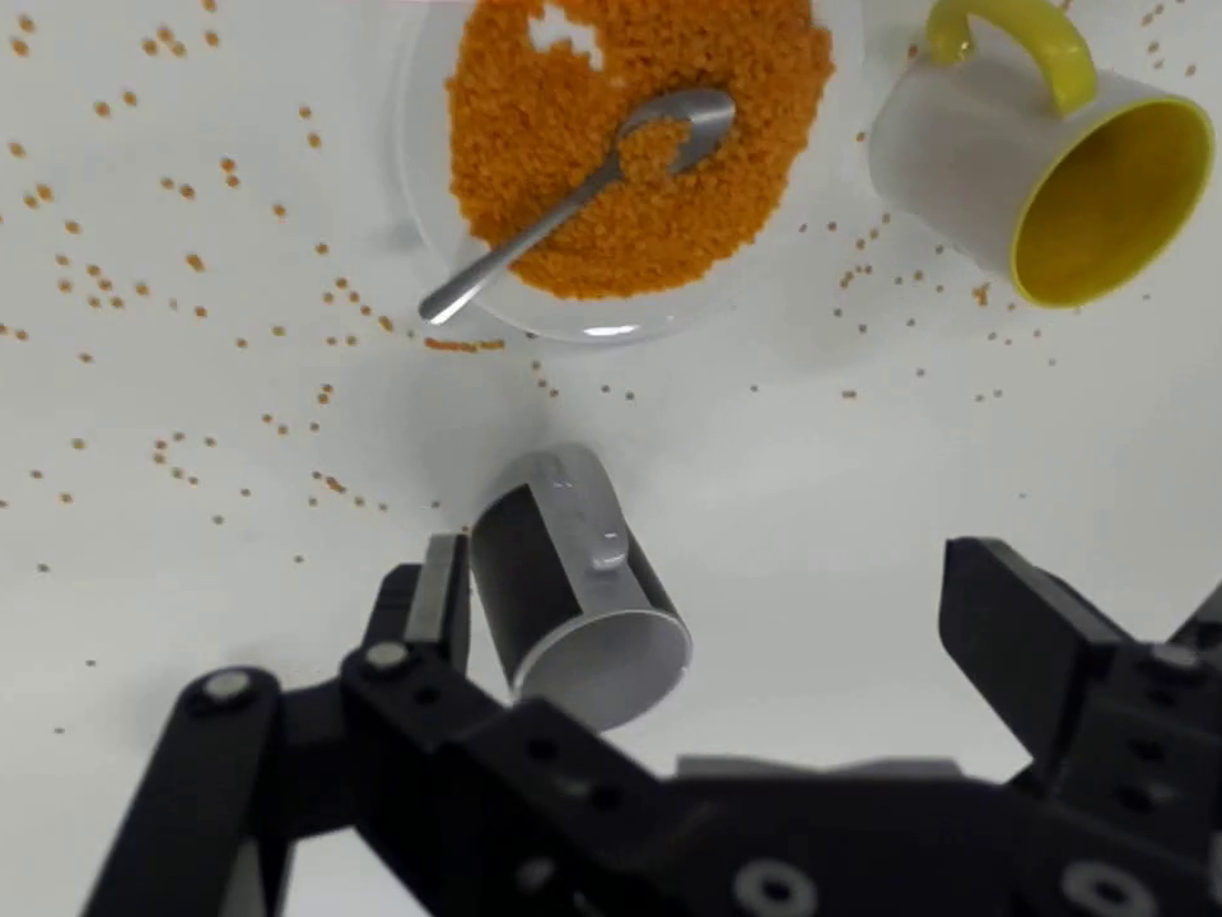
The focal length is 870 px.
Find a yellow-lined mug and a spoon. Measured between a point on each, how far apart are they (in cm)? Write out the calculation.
Yellow-lined mug: at (983, 158), depth ≈ 32.5 cm
Spoon: at (587, 195), depth ≈ 34.5 cm
Gap across the image ≈ 14.7 cm
Depth gap = 34.5 − 32.5 = 2.0 cm
Total distance = √(gap across the image² + depth gap²) = √(14.7² + 2.0²) = 14.8 cm
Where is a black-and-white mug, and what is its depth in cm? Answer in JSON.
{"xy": [558, 575], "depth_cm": 39.0}
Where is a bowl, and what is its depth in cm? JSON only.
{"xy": [424, 139], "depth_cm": 32.0}
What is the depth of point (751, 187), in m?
0.362
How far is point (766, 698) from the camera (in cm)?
63.1
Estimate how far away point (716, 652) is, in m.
0.580
